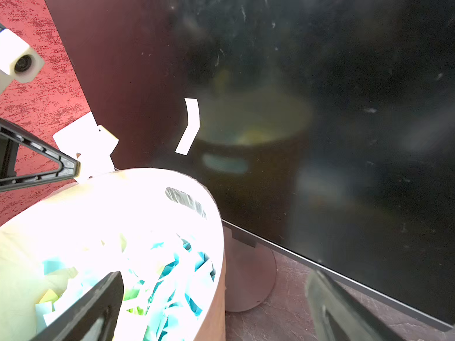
Next target the narrow yellow sticky note at (49, 297): what gripper-frame move gets the fingertips there?
=> 0.220 metres to the left, 0.172 metres down and 0.101 metres forward
